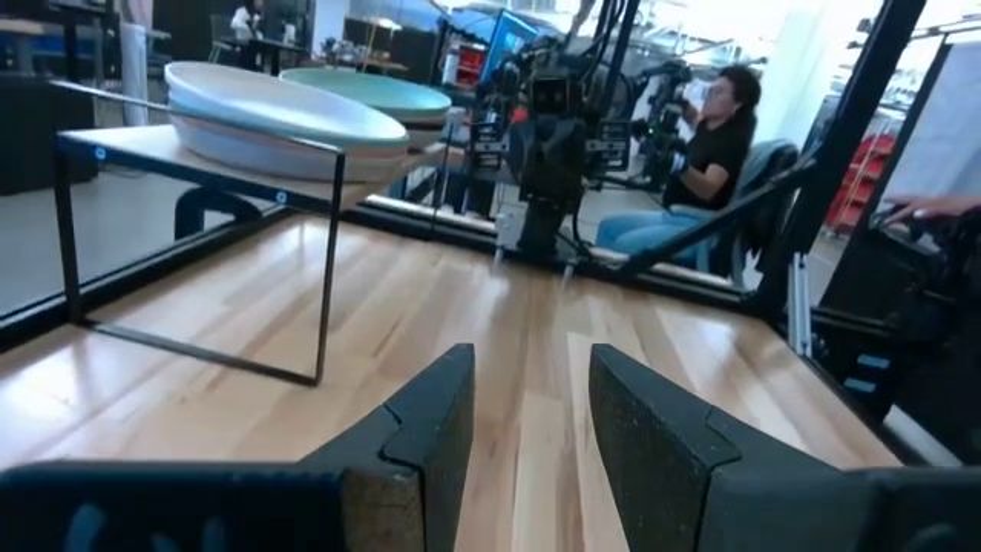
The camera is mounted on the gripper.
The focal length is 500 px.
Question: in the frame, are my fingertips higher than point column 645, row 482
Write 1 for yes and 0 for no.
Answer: 1

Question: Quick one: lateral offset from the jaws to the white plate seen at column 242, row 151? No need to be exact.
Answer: Left: 181 mm

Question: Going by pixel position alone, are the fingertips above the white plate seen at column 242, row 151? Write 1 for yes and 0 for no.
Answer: 0

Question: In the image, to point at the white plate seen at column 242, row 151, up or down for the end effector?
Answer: Up

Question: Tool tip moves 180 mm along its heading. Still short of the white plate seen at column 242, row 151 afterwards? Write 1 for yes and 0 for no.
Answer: 1

